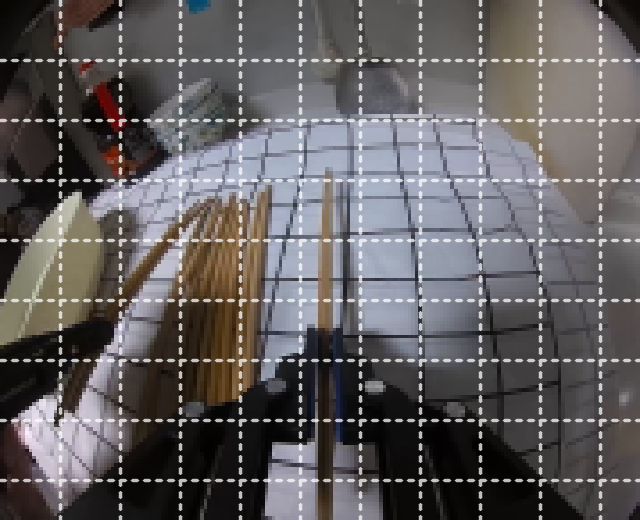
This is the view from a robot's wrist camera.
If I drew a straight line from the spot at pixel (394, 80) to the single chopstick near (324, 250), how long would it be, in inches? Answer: 9.7 inches
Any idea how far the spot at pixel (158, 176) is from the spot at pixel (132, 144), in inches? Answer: 4.0 inches
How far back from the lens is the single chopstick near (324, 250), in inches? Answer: 6.4 inches
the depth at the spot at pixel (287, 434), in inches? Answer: 2.4 inches
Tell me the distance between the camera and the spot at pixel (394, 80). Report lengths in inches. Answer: 9.8 inches
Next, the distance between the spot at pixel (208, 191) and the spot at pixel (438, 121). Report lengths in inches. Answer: 10.5 inches
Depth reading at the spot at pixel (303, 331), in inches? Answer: 6.0 inches
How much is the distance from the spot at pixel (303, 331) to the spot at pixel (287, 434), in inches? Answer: 3.6 inches
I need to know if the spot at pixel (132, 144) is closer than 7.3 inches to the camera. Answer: No
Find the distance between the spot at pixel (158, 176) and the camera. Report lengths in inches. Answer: 12.1 inches
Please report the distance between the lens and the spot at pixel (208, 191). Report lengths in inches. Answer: 10.5 inches
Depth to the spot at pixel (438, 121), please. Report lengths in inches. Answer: 9.2 inches
